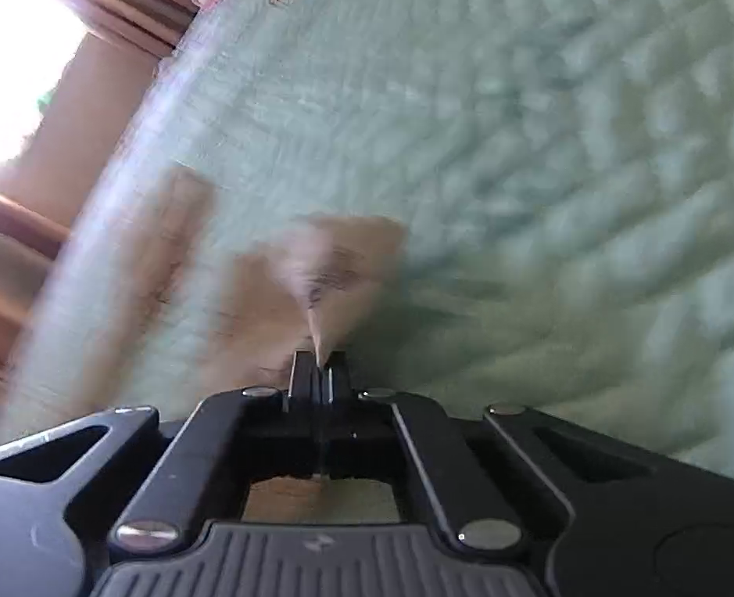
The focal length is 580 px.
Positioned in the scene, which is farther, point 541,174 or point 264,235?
point 264,235

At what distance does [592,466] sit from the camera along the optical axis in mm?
75

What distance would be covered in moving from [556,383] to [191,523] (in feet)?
0.24

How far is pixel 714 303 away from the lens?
8.5 centimetres

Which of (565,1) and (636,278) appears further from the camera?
(565,1)

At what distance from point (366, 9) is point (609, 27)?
0.19 meters

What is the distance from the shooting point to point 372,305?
0.14 meters

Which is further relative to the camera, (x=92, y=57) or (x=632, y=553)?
(x=92, y=57)

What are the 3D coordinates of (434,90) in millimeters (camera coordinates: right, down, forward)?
(23, -69, 185)

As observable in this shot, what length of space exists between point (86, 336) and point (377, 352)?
568 millimetres

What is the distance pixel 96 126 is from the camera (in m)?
2.27

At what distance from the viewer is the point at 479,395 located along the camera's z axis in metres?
0.12

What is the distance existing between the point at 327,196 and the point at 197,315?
11.9 cm

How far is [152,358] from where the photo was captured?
34.1cm

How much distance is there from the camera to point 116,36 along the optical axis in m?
2.10

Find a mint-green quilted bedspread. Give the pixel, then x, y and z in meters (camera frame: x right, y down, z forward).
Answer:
(633, 45), at (0.063, -0.056, 0.116)

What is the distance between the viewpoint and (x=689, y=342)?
0.09 meters

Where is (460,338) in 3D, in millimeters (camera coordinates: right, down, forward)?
(22, 9, 133)
